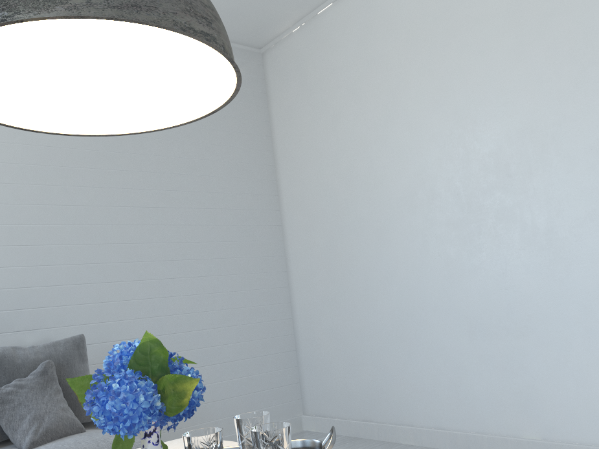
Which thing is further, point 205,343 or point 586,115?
point 205,343

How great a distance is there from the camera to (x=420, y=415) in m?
4.21

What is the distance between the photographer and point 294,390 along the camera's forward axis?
17.2ft

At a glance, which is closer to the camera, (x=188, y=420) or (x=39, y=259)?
(x=39, y=259)

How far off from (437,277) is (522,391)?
3.07ft

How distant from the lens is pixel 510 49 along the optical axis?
12.1 feet

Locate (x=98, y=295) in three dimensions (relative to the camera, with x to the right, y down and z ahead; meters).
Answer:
(-1.51, 0.54, 4.27)

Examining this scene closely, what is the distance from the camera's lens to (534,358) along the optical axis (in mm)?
3542

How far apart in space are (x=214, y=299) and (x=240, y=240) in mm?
603

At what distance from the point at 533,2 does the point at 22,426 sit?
12.7 feet

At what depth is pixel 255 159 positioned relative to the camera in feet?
17.9

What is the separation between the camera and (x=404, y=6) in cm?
435

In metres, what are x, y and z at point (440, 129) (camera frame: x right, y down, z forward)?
(1.00, -0.67, 4.10)

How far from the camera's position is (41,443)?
301 cm

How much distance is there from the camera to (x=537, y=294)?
3.53m

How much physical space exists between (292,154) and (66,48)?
4011 mm

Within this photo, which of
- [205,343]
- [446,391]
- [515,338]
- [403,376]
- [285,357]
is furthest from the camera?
[285,357]

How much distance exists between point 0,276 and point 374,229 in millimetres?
2738

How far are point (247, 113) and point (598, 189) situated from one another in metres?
3.25

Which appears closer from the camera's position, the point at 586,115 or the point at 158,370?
the point at 158,370

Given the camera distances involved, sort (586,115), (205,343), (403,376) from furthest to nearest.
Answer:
(205,343)
(403,376)
(586,115)

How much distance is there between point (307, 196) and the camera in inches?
205

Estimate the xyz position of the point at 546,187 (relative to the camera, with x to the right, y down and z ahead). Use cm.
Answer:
(150, -22, 349)
